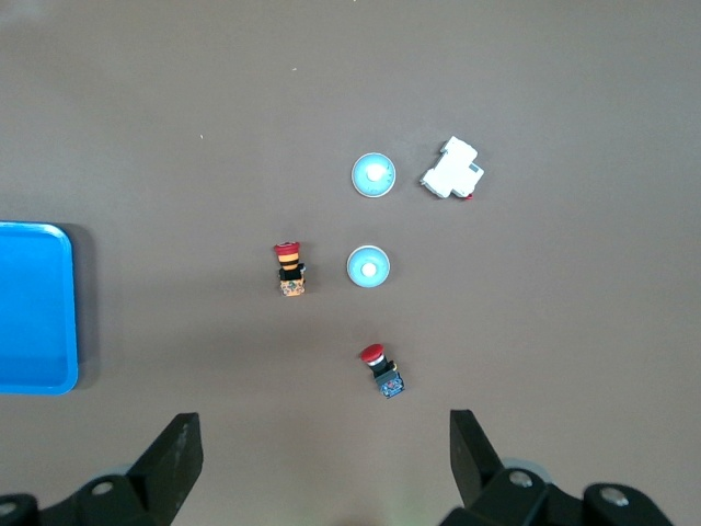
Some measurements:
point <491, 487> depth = 104 millimetres
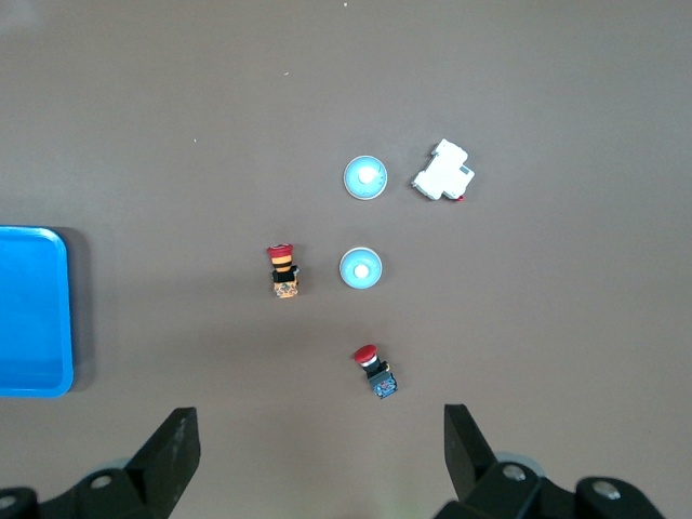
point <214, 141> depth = 620 millimetres
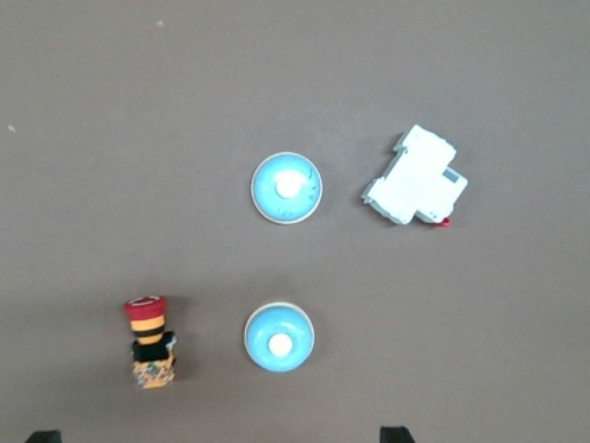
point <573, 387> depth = 516 millimetres
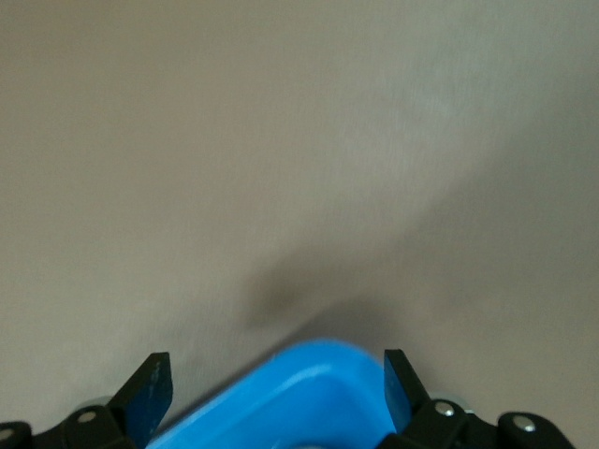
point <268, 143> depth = 201 millimetres
